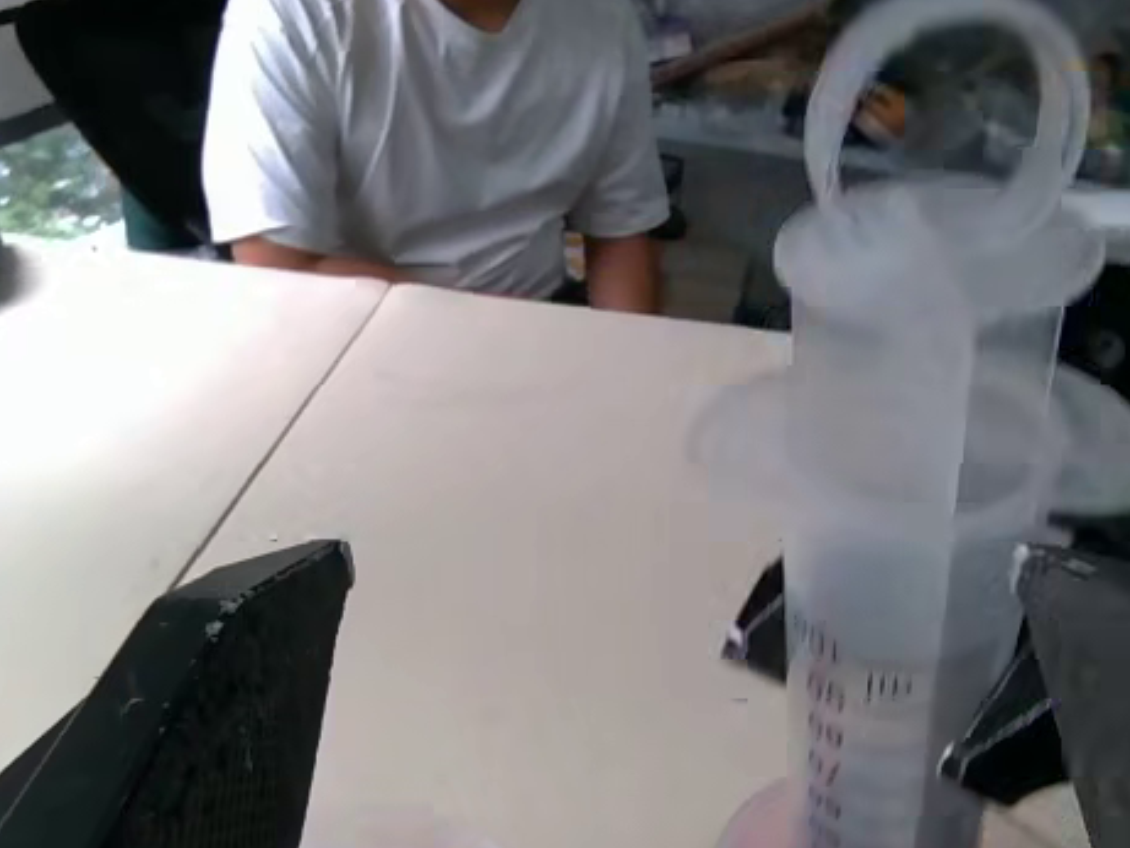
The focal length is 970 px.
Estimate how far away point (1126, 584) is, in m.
0.082
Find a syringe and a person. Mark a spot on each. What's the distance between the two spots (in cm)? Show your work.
Syringe: pixel (898, 650), depth ≈ 13.5 cm
Person: pixel (430, 87), depth ≈ 91.6 cm
Offset across the image ≈ 46.8 cm
Depth offset = 91.6 - 13.5 = 78.1 cm
Straight-line distance = √(offset across the image² + depth offset²) = √(46.8² + 78.1²) = 91.0 cm
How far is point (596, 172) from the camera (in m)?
1.071
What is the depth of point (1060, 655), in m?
0.093
